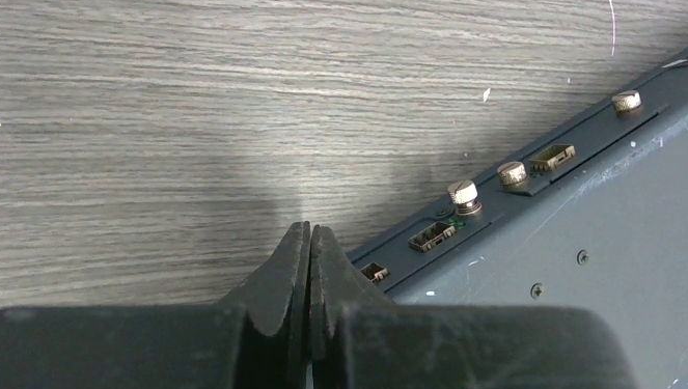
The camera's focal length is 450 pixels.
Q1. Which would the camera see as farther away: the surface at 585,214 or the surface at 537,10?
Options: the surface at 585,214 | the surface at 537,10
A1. the surface at 537,10

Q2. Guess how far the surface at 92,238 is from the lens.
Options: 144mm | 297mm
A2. 144mm

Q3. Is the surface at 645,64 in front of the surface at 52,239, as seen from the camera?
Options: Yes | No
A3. No

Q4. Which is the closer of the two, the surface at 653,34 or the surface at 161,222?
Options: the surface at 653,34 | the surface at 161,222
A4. the surface at 161,222

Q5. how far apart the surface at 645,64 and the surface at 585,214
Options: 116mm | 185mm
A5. 116mm

